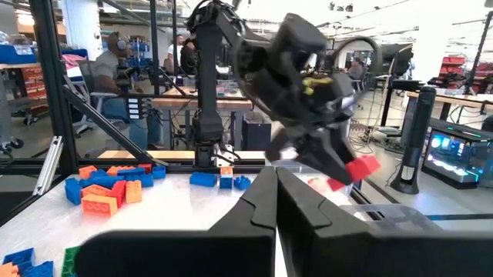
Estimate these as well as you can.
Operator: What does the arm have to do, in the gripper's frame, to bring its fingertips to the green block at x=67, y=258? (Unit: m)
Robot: 0.267 to the left, 0.231 down and 0.174 forward
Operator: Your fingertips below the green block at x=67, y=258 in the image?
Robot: no
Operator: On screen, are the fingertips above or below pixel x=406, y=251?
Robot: above
